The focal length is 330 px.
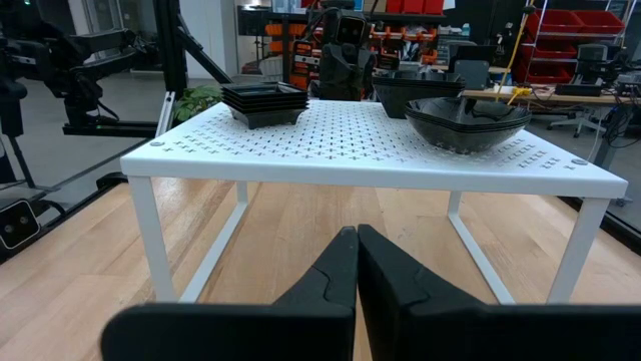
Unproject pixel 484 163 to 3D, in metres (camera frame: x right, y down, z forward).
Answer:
(0.120, -0.013, 0.236)

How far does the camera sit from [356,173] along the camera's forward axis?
226 millimetres

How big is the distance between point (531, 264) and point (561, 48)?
353.6cm

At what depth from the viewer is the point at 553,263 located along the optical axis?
0.375 m

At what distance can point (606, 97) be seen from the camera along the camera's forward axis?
213.7 centimetres

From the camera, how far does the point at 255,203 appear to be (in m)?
0.480

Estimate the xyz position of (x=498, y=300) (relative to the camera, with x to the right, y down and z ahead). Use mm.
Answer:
(177, 118, 320)

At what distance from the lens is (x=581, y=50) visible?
280.0 cm

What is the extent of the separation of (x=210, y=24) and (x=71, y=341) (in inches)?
149.52

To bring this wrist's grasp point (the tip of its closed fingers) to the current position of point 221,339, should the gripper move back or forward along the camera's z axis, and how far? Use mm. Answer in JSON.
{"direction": "back", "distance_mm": 75}

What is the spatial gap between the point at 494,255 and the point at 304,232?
233mm

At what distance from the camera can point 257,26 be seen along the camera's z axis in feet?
10.154

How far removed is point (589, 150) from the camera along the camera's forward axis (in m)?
2.634

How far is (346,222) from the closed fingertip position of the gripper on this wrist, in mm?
337

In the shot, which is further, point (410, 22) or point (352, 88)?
point (410, 22)

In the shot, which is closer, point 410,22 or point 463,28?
point 410,22

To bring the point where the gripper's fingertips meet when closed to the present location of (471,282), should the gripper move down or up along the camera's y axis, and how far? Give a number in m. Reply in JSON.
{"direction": "down", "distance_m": 0.089}

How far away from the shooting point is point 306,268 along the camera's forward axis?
0.358 m

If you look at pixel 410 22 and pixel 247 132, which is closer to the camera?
pixel 247 132

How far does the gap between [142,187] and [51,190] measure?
2272 millimetres

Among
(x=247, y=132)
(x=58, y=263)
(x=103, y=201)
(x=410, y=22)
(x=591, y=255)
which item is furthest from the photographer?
(x=410, y=22)

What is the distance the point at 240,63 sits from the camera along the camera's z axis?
3685 mm

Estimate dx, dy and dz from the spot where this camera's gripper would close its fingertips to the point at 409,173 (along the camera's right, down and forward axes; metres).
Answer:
(0.051, -0.024, 0.115)

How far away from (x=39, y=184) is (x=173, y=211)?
2188 millimetres

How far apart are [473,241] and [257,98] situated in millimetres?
312

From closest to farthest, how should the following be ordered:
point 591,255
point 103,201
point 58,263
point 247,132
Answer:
1. point 247,132
2. point 58,263
3. point 591,255
4. point 103,201

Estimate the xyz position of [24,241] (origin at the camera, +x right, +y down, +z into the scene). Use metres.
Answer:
(-0.333, 0.067, 0.361)
